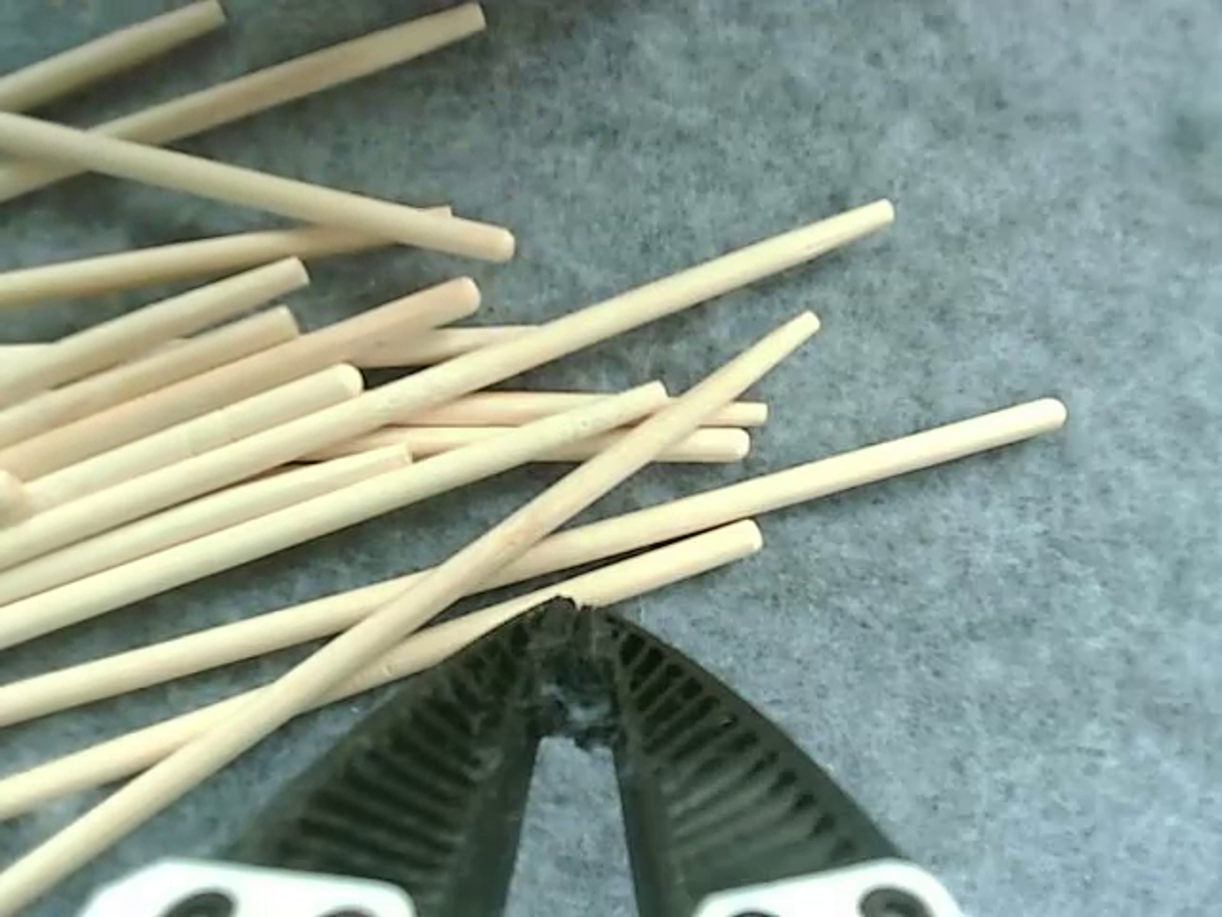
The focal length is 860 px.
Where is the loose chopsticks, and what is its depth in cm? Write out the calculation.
Pixel: (191, 440)
Edges: (31, 496), (359, 377)
Size in pixels = √((359 − 31)² + (496 − 377)²) = 349 px
Actual size ≈ 4.9 cm
Distance from the camera = focal length × actual size ÷ size in pixels = 860 × 4.9 ÷ 349 = 12.1 cm
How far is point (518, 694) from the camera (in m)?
0.104
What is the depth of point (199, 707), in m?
0.131
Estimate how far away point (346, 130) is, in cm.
14.7
